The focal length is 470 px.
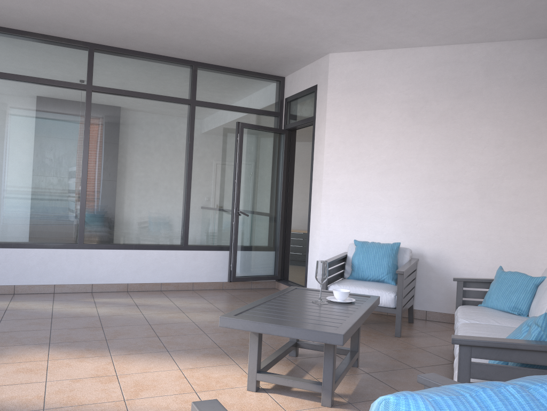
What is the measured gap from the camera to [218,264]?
6146mm

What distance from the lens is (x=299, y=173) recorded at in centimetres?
1063

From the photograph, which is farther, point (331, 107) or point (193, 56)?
point (193, 56)

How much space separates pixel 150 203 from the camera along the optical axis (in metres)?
5.84

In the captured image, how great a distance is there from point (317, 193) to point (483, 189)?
5.82 feet

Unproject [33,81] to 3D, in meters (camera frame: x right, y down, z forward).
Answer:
(-2.67, -1.38, 5.28)

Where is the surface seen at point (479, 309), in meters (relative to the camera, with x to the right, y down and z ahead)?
(1.56, 0.78, 3.57)

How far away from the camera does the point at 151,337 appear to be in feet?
12.5

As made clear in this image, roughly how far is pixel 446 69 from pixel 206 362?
3.80m

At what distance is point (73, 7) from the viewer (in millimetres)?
4524

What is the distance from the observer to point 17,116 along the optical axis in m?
5.24

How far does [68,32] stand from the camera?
5.23 m

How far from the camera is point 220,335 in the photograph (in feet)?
13.1

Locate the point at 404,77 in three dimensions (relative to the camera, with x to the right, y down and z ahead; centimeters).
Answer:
(142, -139, 514)

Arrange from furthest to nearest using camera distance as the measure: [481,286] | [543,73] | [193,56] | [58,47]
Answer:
[193,56], [58,47], [543,73], [481,286]

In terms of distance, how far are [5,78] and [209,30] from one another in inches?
91.4

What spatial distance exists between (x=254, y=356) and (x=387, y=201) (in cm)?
287

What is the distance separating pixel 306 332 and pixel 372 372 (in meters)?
1.06

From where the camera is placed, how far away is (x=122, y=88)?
569cm

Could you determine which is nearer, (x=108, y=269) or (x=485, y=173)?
(x=485, y=173)

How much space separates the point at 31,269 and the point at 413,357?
413 cm

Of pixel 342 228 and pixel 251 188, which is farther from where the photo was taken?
pixel 251 188

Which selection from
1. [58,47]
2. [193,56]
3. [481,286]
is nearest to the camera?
[481,286]
